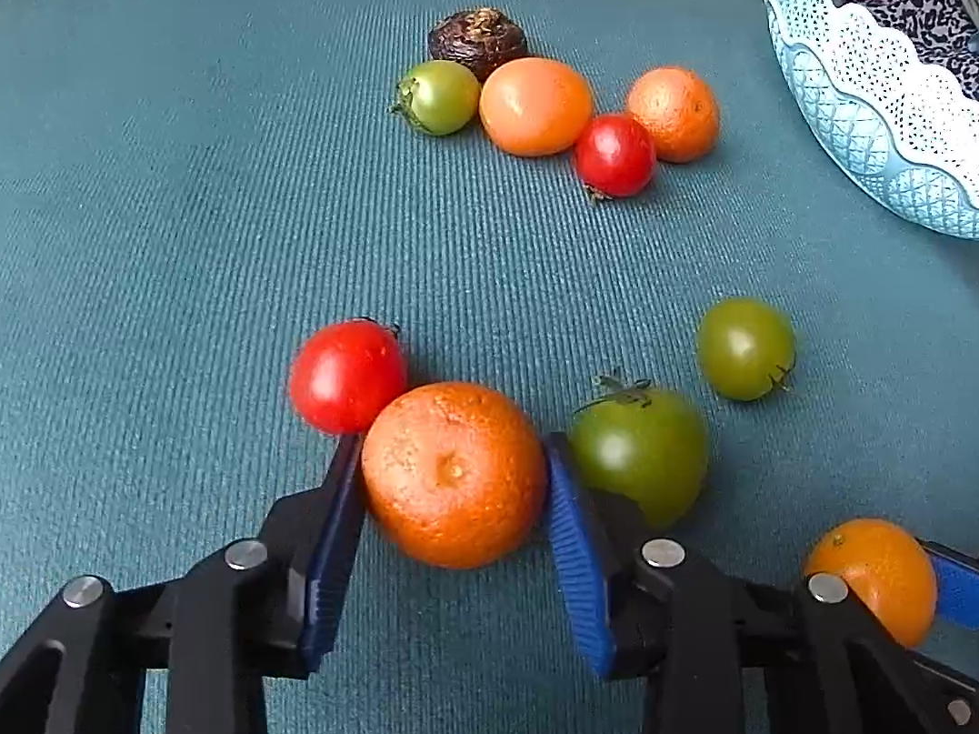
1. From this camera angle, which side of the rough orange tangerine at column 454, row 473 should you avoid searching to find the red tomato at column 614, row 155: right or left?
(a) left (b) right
a
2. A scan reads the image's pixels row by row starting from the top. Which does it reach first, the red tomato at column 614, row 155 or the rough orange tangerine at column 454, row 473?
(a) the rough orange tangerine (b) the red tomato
b
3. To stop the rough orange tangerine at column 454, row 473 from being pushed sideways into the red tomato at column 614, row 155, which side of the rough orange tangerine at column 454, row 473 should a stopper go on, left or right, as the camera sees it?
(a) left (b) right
b
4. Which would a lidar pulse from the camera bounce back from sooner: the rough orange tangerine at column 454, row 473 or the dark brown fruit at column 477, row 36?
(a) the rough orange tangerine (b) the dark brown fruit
a
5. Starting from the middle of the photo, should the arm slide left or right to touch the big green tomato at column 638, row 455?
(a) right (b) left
a
